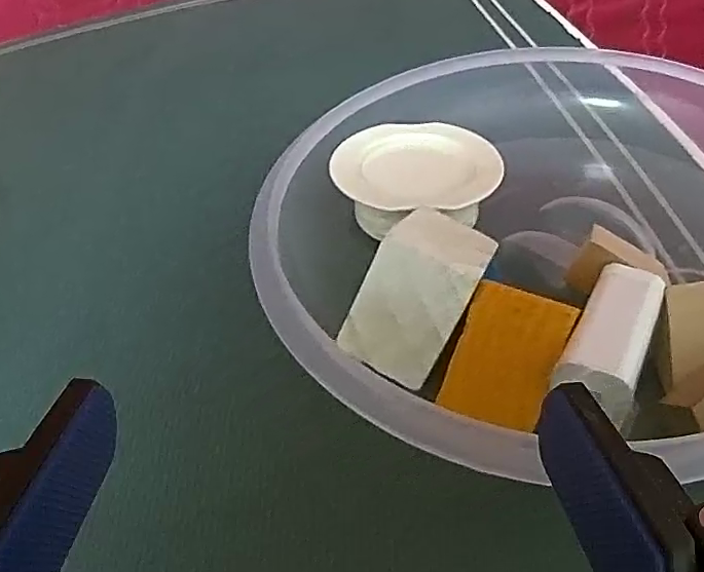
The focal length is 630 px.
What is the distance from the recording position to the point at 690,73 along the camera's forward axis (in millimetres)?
253

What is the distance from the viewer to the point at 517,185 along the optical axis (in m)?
0.257

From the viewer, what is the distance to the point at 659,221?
0.758ft

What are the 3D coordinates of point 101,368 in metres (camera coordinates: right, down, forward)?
(-0.089, 0.031, 0.214)

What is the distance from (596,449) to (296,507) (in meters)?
0.099

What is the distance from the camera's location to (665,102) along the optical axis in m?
0.266

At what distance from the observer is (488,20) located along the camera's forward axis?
415 millimetres

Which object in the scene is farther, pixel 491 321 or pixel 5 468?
pixel 491 321

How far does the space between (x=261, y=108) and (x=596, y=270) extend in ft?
0.765

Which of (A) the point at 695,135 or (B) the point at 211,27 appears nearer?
(A) the point at 695,135

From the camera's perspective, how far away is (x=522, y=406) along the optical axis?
0.167 metres

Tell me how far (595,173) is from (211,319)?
17.1 centimetres

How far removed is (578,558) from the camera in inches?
5.69

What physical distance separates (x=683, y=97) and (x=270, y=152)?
8.10 inches

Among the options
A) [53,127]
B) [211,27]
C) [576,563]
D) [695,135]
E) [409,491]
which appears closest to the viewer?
[576,563]

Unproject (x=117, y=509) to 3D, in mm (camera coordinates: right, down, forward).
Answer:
(-68, 68, 171)

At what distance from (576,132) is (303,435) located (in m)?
0.195

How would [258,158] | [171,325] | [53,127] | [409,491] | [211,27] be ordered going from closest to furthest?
[409,491] → [171,325] → [258,158] → [53,127] → [211,27]

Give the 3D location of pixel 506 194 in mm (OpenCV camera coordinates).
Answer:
(63, -36, 252)

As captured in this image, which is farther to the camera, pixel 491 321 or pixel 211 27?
pixel 211 27

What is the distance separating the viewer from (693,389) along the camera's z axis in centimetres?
15.0

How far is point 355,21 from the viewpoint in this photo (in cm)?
44.8

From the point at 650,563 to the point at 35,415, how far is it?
0.647 ft
